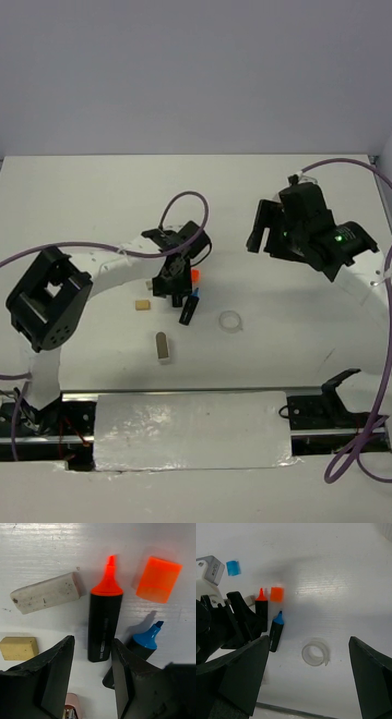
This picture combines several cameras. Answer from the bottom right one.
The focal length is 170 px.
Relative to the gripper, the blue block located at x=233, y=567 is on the left.
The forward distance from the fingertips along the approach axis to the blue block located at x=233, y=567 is 10.2in.
